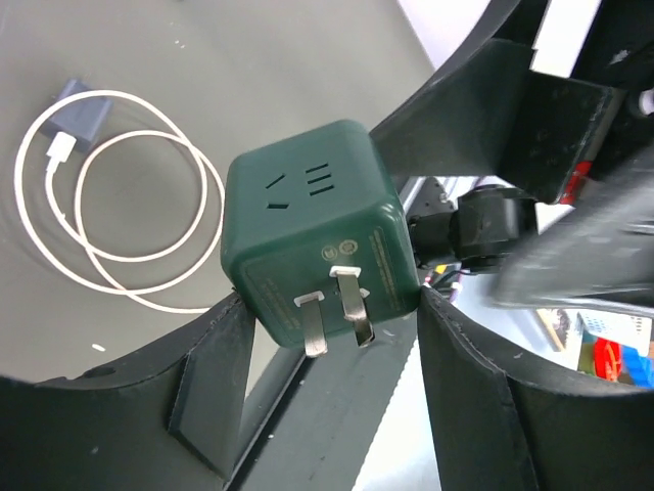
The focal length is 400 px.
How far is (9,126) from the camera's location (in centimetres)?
24.5

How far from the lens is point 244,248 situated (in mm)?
114

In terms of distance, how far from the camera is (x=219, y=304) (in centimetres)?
12.5

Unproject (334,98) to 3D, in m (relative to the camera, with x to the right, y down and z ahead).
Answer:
(0.003, -0.165, 0.446)

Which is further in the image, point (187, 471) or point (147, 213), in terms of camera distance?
point (147, 213)

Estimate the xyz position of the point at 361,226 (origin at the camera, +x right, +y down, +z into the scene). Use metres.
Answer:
(0.008, -0.005, 0.112)

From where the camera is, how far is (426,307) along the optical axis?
12.6 cm

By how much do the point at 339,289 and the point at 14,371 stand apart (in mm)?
229

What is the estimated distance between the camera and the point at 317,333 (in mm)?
124

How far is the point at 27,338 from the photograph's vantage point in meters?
0.24

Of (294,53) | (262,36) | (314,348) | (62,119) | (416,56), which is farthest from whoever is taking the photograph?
(416,56)

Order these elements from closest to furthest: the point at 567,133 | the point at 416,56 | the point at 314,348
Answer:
the point at 314,348 → the point at 567,133 → the point at 416,56

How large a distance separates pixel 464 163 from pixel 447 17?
20.35 inches

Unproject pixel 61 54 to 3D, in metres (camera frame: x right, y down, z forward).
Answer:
(-0.184, -0.130, 0.269)

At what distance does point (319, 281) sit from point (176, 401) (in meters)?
0.06

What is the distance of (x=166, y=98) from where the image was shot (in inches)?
12.38

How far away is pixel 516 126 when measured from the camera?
7.19 inches

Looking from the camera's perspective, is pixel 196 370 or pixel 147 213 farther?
pixel 147 213

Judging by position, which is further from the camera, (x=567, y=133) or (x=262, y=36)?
(x=262, y=36)

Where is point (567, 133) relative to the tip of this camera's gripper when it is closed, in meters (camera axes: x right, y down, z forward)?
(0.095, -0.065, 0.011)

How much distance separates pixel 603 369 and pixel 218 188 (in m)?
3.36

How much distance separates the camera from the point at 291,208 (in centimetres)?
11.8

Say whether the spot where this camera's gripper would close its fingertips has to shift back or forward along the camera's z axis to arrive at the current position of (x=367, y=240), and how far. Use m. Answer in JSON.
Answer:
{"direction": "back", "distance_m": 0.034}

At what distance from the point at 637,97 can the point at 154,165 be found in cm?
29.4

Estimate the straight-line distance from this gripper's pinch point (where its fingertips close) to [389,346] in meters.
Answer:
0.32

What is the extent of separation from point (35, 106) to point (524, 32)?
0.29 metres

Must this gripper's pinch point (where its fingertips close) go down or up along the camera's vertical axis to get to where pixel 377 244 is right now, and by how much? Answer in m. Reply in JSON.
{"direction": "up", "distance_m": 0.019}
